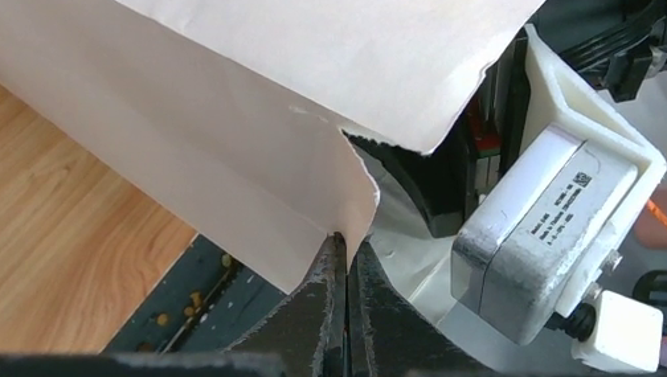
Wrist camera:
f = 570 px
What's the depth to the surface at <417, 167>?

8.5in.

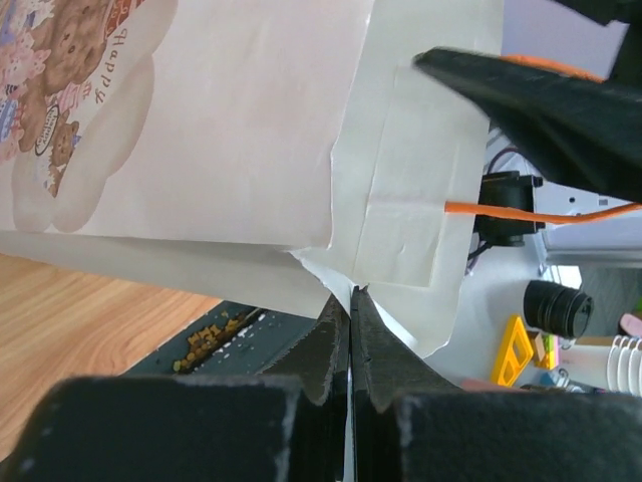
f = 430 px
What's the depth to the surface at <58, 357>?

12.3in.

